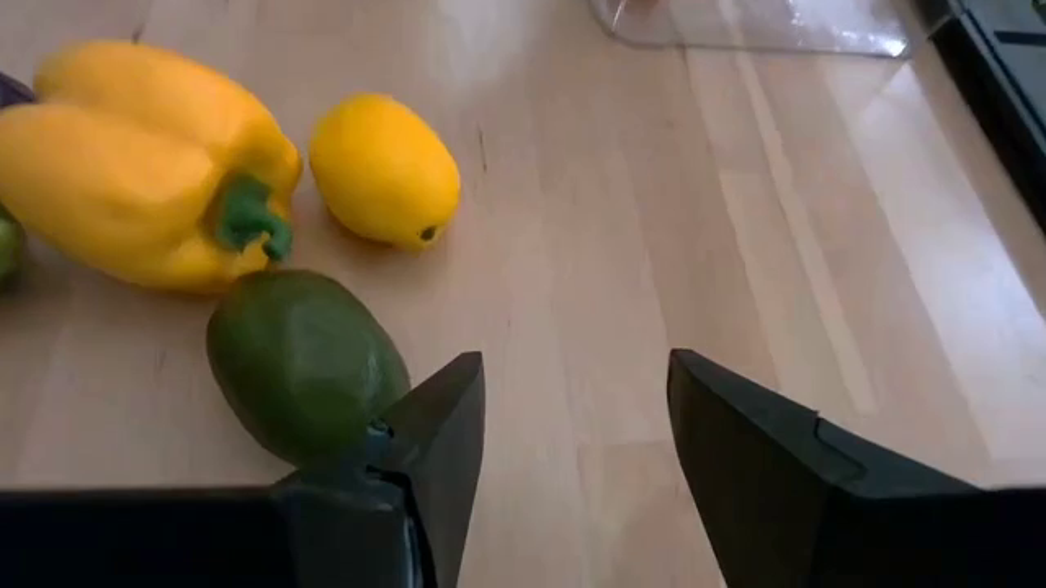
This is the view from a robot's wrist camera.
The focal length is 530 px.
Q: What distance is the lemon from the camera at? A rough figure will do. Tell me briefly.
A: Maybe 19 centimetres.
Q: How about the lemon, does it exceed 4.9 centimetres across?
A: yes
Q: Please report the distance between the lens and the green avocado. A rough figure will do. Tell me briefly.
A: The depth is 15 centimetres.
Q: Find the distance between the yellow pepper and the camera. A rough figure will do. Tell me briefly.
A: Close to 15 centimetres.
